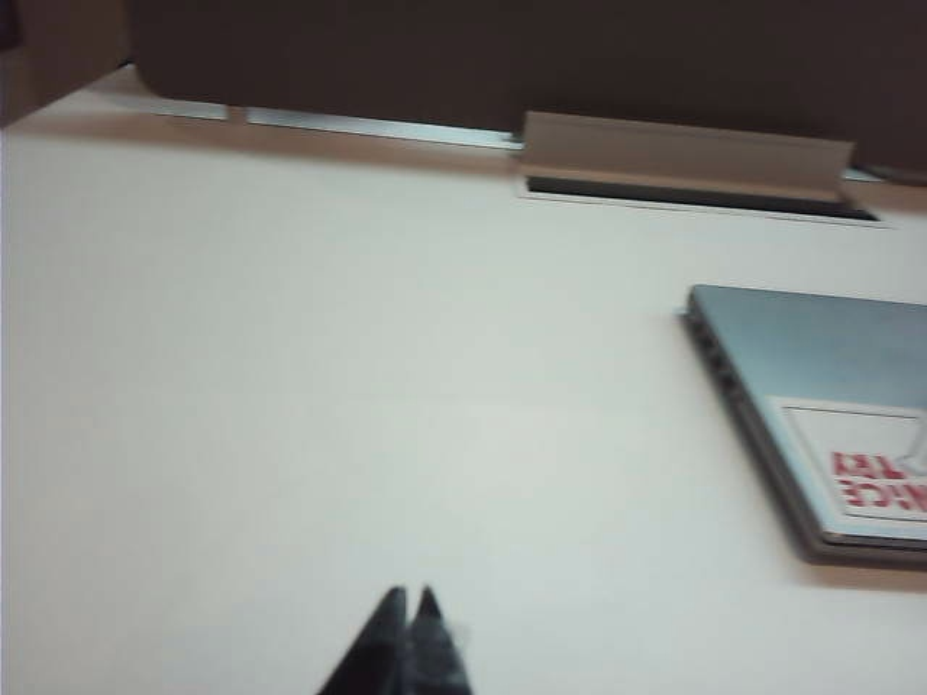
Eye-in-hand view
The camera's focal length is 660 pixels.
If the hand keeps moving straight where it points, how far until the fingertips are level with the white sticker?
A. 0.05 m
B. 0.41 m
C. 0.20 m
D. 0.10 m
C. 0.20 m
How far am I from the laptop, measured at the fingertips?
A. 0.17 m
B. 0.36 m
B. 0.36 m
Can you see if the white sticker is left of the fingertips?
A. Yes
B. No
B. No
